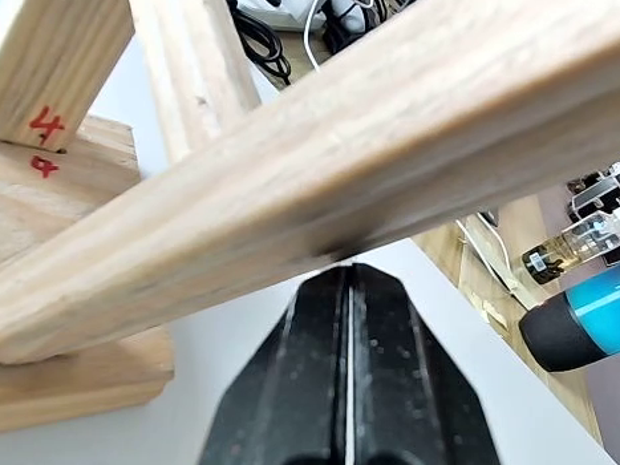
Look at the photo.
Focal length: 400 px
point column 90, row 448 distance from viewpoint:
6.1 inches.
dist point column 109, row 270 to point column 287, row 185:
1.7 inches.
far object point column 165, row 7 vs point column 287, row 185:
Point column 165, row 7.
camera range to point column 578, row 245:
24.9 inches.
3D distance between point column 578, row 245 and point column 258, row 271:
28.1 inches.
farther from viewpoint point column 258, row 271 vs point column 291, row 106:
Point column 258, row 271.
